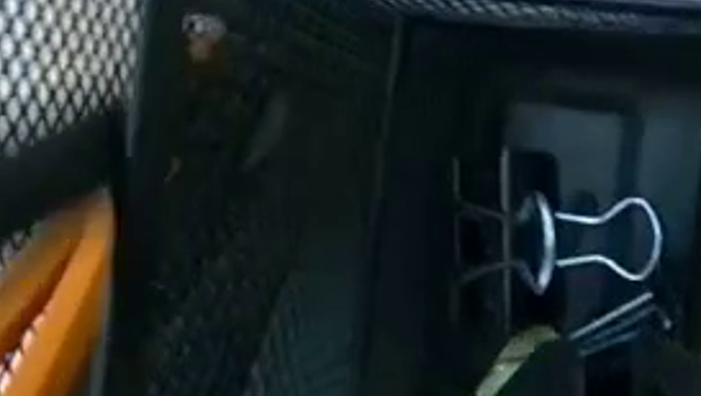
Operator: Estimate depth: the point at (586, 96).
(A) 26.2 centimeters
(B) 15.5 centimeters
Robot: (B)
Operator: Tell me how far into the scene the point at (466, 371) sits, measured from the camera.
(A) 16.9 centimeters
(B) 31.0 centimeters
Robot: (A)
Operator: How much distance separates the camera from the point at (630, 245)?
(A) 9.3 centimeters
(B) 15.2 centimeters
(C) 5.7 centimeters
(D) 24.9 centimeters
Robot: (B)
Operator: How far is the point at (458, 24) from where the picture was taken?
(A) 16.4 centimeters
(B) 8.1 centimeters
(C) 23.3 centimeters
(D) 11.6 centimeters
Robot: (A)
